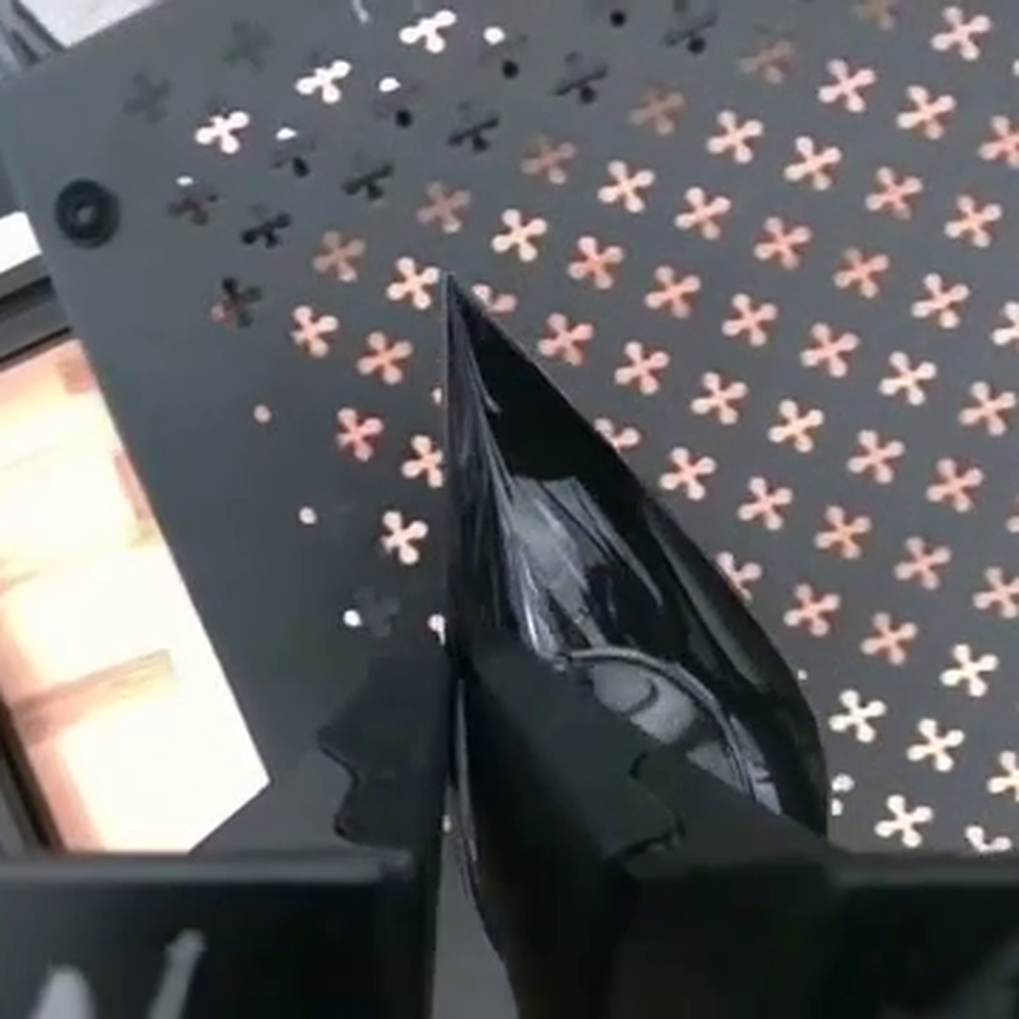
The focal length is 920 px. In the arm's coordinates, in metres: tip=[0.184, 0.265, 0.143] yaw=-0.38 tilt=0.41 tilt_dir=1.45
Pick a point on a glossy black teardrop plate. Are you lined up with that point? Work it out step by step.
Glossy black teardrop plate: pixel (578, 612)
Going straight down, the gripper lands at: (463, 658)
Error right in the image ≈ 0.014 m
Error up in the image ≈ 0.007 m
Image right, in the arm's axes = (cos(yaw), sin(yaw)) = (cos(-0.38), sin(-0.38)) = (0.929, -0.371)
Image up, in the arm's axes = (-sin(yaw), cos(yaw)) = (0.371, 0.929)
Move = error right * image right + error up * image up = 0.014 * (0.929, -0.371) + 0.007 * (0.371, 0.929) = (0.016, 0.001) m
New position = tip + move = (0.184, 0.265) + (0.016, 0.001) = (0.200, 0.266) m
Distance to move = sqrt(0.016^2 + 0.001^2) = 0.016 m
Lined up (within 0.02 m)? 0.016 < 0.02, so yes
